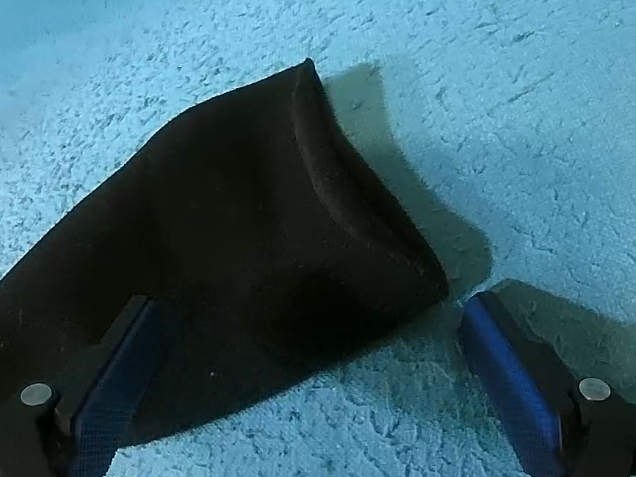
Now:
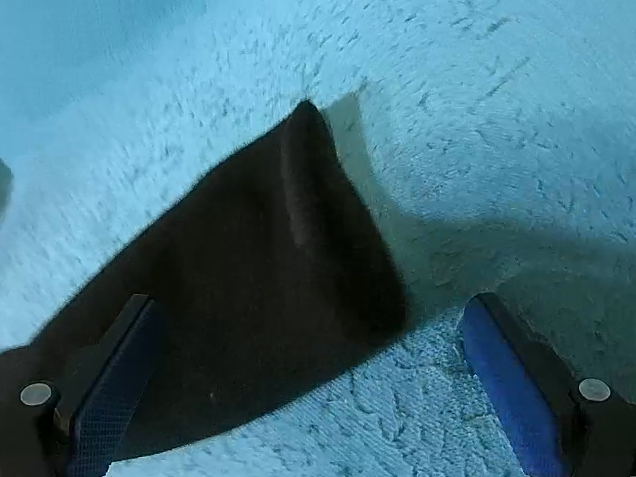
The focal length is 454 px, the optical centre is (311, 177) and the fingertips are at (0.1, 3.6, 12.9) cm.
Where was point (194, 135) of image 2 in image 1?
[180, 89]
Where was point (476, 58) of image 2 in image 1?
[498, 63]
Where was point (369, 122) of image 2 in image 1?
[380, 105]
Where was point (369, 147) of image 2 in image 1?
[378, 130]
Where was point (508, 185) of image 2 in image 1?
[523, 191]
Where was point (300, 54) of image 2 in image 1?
[308, 27]
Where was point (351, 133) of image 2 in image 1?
[358, 112]
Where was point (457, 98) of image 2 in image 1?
[477, 98]
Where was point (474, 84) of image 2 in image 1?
[495, 87]
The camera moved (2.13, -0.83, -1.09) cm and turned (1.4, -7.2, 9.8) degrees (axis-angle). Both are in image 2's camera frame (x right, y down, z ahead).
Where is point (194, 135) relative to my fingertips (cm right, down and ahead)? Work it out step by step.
Match in image 1: (180, 89)
Lens distortion: too large to triangulate
Depth ≈ 28.3 cm
Right of the camera = (x − centre x) × depth / focal length = (194 − 311) × 28.3 / 454 = -7.3 cm
Down from the camera = (y − centre y) × depth / focal length = (135 − 177) × 28.3 / 454 = -2.6 cm
From the fingertips = (right, down, depth) − fingertips = (-7.3, -2.6, 28.3) − (0.1, 3.6, 12.9) = (-7.4, -6.2, 15.4) cm
Between the fingers? no
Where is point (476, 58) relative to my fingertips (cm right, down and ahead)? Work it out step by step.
Match in image 1: (498, 63)
Lens distortion: significant, but it mostly cancels in the depth
Corrected for the turn = (498, 63) rotated by (-1.4, 7.2, -9.8) degrees = (544, 32)
Disparity in x = 544 − 476 = 68 px
Pixels from centre = 544 − 311 = 233 px
Depth = (focal length × move right − pixels from centre × move ahead) / disparity = (454 × 2.13 − 233 × (-1.09)) / 68 = (967.02 − (-253.97)) / 68 = 1220.99 / 68 = 18.0 cm
Right of the camera ≈ 7.0 cm
Down from the camera ≈ -5.1 cm
From the fingertips = (right, down, depth) − fingertips = (7.0, -5.1, 18.0) − (0.1, 3.6, 12.9) = (6.9, -8.7, 5.1) cm
Between the fingers? no
